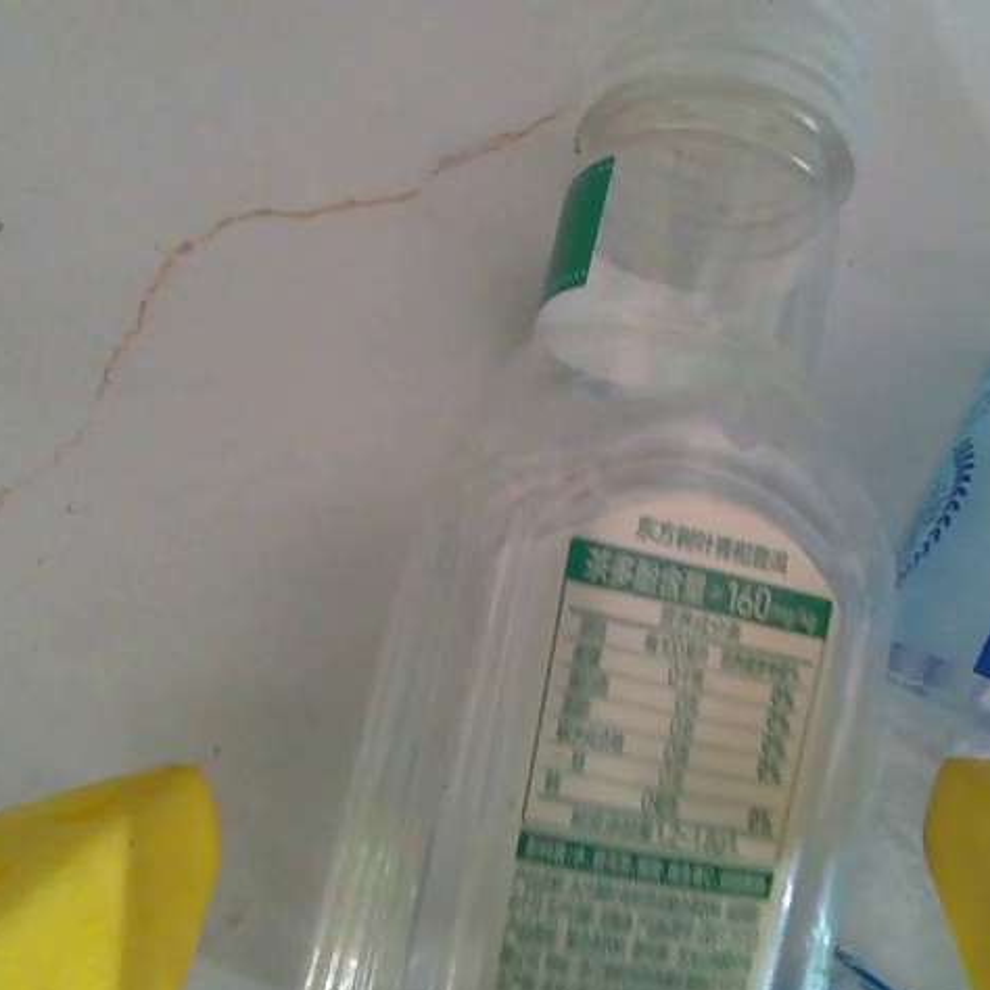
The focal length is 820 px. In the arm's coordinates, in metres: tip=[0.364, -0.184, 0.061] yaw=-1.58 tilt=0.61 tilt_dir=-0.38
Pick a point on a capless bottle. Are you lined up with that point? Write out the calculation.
Capless bottle: pixel (661, 690)
Where the gripper would land, going straight down: (570, 805)
Offset right in the image ≈ 0.005 m
Offset up in the image ≈ 0.014 m
Image right, in the arm's axes = (cos(yaw), sin(yaw)) = (cos(-1.58), sin(-1.58)) = (-0.009, -1.000)
Image up, in the arm's axes = (-sin(yaw), cos(yaw)) = (1.000, -0.009)
Move = offset right × image right + offset up × image up = 0.005 × (-0.009, -1.000) + 0.014 × (1.000, -0.009) = (0.014, -0.005) m
Goal = tip + move = (0.364, -0.184) + (0.014, -0.005) = (0.378, -0.189) m
Length of the move = √(0.014² + (-0.005)²) = 0.015 m
Lined up (within 0.02 m)? 0.015 < 0.02, so yes
